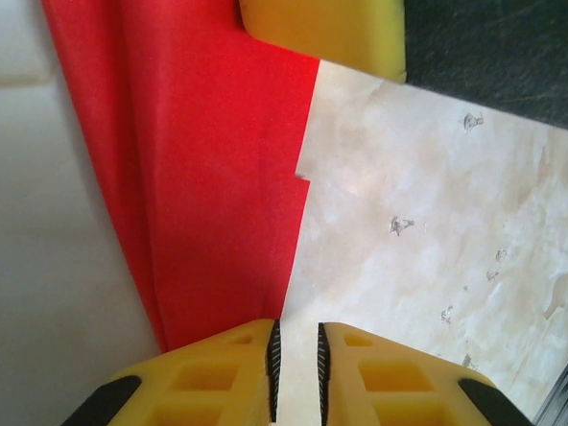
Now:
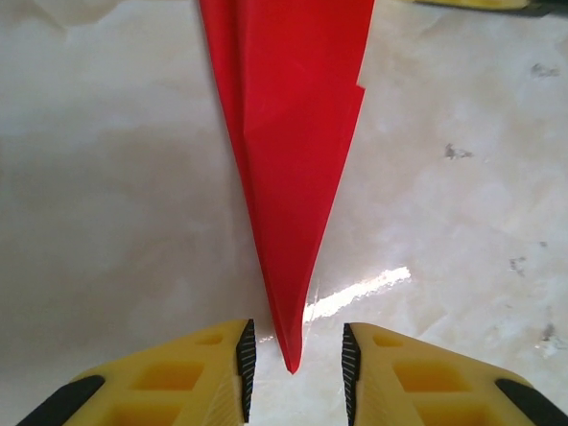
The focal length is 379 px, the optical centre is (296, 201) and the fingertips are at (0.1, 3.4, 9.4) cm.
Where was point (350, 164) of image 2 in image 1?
[299, 266]
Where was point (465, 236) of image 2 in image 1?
[407, 306]
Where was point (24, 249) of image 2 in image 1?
out of view
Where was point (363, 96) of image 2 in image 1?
[308, 189]
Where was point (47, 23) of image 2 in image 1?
out of view
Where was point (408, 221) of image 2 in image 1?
[356, 310]
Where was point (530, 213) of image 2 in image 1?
[457, 264]
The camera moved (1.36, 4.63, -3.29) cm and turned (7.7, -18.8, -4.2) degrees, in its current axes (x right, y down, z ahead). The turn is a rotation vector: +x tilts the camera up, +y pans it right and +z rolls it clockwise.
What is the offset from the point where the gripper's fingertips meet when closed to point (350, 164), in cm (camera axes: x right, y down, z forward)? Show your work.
Same point in image 1: (299, 266)
Lens distortion: small
Corrected for the turn = (299, 266) rotated by (-7.7, 18.8, 4.2) degrees = (423, 331)
Shift in y = 331 − 164 = 167 px
Pixels from centre = 331 − 201 = 130 px
Depth = (focal length × move down − pixels from centre × move ahead) / shift = (379 × 4.63 − 130 × (-3.29)) / 167 = (1754.77 − (-427.7)) / 167 = 2182.47 / 167 = 13.1 cm
Right of the camera = (x − centre x) × depth / focal length = (350 − 296) × 13.1 / 379 = 1.9 cm
Down from the camera = (y − centre y) × depth / focal length = (164 − 201) × 13.1 / 379 = -1.3 cm
From the fingertips = (right, down, depth) − fingertips = (1.9, -1.3, 13.1) − (0.1, 3.4, 9.4) = (1.8, -4.7, 3.7) cm
Between the fingers? no
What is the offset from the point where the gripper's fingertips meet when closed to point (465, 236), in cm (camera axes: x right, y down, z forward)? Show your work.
Same point in image 1: (407, 306)
Lens distortion: small
Corrected for the turn = (407, 306) rotated by (-7.7, 18.8, 4.2) degrees = (561, 403)
Shift in y = 403 − 236 = 167 px
Pixels from centre = 403 − 201 = 202 px
Depth = (focal length × move down − pixels from centre × move ahead) / shift = (379 × 4.63 − 202 × (-3.29)) / 167 = (1754.77 − (-664.58)) / 167 = 2419.35 / 167 = 14.5 cm
Right of the camera = (x − centre x) × depth / focal length = (465 − 296) × 14.5 / 379 = 6.5 cm
Down from the camera = (y − centre y) × depth / focal length = (236 − 201) × 14.5 / 379 = 1.3 cm
From the fingertips = (right, down, depth) − fingertips = (6.5, 1.3, 14.5) − (0.1, 3.4, 9.4) = (6.4, -2.1, 5.1) cm
Between the fingers? no
